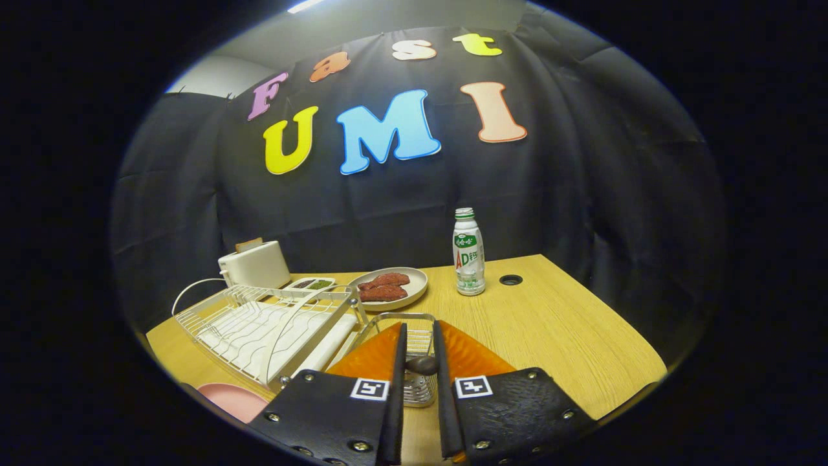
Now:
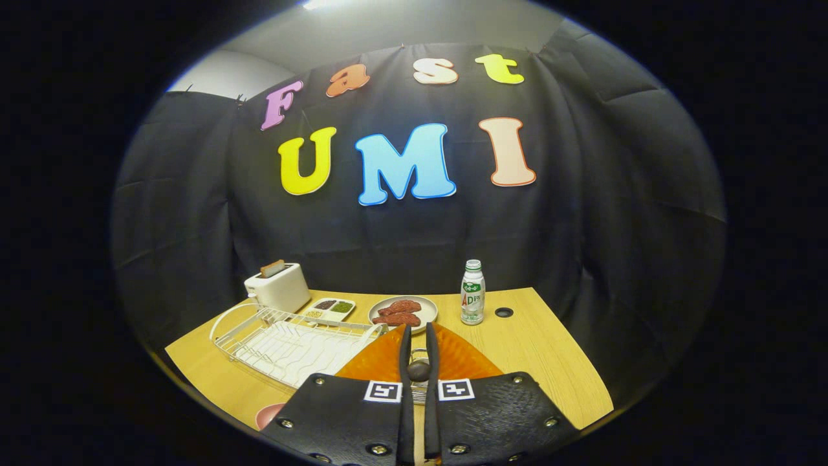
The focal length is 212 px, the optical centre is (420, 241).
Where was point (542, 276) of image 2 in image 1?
[550, 243]
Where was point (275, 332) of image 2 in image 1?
[244, 312]
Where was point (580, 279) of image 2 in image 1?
[593, 246]
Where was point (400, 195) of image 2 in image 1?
[382, 159]
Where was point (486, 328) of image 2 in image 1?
[490, 299]
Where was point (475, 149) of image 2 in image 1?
[459, 111]
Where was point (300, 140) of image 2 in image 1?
[284, 122]
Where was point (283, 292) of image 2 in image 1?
[256, 269]
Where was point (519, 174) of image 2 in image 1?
[508, 130]
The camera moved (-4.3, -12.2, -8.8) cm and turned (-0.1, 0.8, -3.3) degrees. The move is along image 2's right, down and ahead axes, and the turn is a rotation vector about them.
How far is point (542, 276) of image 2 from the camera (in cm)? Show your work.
Match in image 1: (550, 243)
Lens distortion: too large to triangulate
Estimated depth ~ 69.5 cm
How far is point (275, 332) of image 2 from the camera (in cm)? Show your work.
Match in image 1: (244, 312)
Lens distortion: too large to triangulate
Estimated depth ~ 44.9 cm
